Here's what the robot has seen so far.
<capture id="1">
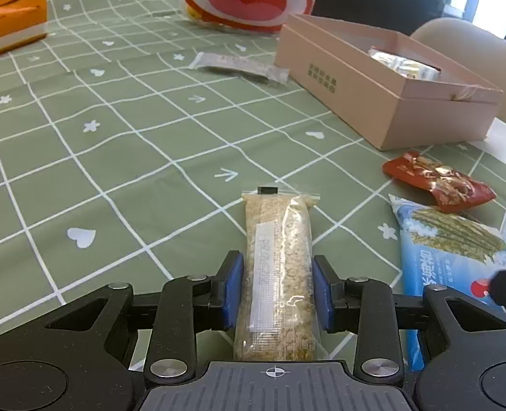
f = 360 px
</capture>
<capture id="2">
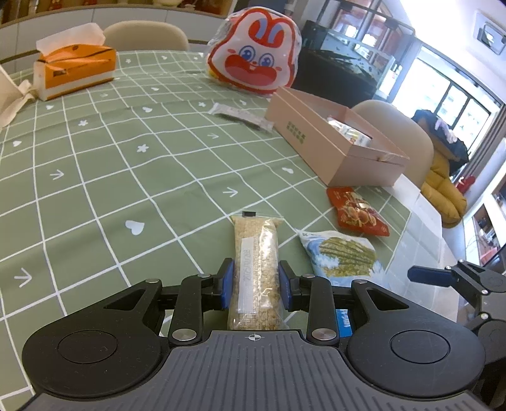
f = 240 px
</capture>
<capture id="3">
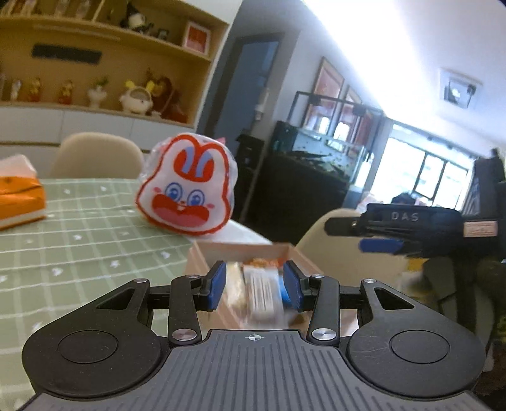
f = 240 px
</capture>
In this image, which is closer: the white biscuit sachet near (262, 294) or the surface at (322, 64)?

In the depth comparison of the white biscuit sachet near (262, 294) and the surface at (322, 64), the closer one is the white biscuit sachet near (262, 294).

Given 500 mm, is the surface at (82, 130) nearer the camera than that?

no

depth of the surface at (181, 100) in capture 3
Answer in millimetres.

The distance from the camera to the surface at (181, 100) in capture 3 is 1492 mm.

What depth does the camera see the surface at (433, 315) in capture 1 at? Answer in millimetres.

Looking through the camera, the surface at (433, 315) in capture 1 is about 81 mm away.

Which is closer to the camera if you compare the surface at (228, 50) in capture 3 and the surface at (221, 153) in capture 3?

Comparing the surface at (228, 50) in capture 3 and the surface at (221, 153) in capture 3, the smaller distance from the camera belongs to the surface at (221, 153) in capture 3.

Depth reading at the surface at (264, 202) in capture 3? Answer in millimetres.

Looking through the camera, the surface at (264, 202) in capture 3 is about 2526 mm away.

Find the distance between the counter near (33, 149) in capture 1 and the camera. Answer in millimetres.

The range from the camera to the counter near (33, 149) in capture 1 is 216 mm.

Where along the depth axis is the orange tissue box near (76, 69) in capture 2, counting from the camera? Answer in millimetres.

Measured from the camera, the orange tissue box near (76, 69) in capture 2 is 266 mm away.

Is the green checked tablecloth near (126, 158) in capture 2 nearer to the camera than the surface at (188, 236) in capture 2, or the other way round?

The nearer to the camera, of the surface at (188, 236) in capture 2 and the green checked tablecloth near (126, 158) in capture 2, is the surface at (188, 236) in capture 2.

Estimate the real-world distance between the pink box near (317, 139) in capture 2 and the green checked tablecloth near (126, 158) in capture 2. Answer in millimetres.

Measured point to point, the pink box near (317, 139) in capture 2 and the green checked tablecloth near (126, 158) in capture 2 are 244 mm apart.

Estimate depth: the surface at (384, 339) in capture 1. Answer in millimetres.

The surface at (384, 339) in capture 1 appears at a camera distance of 71 mm.

